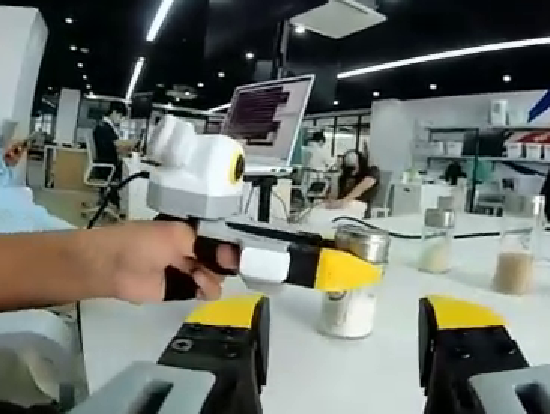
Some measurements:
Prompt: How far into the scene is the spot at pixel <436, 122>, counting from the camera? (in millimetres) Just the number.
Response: 4883

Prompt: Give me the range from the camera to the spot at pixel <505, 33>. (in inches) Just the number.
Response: 111.8

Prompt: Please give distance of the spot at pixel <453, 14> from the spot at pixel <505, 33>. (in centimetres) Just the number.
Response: 87.0

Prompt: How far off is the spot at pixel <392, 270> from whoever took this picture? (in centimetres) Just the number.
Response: 41.2

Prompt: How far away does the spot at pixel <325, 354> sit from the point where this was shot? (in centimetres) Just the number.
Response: 21.5

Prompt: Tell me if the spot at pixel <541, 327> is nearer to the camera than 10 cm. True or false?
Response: False.

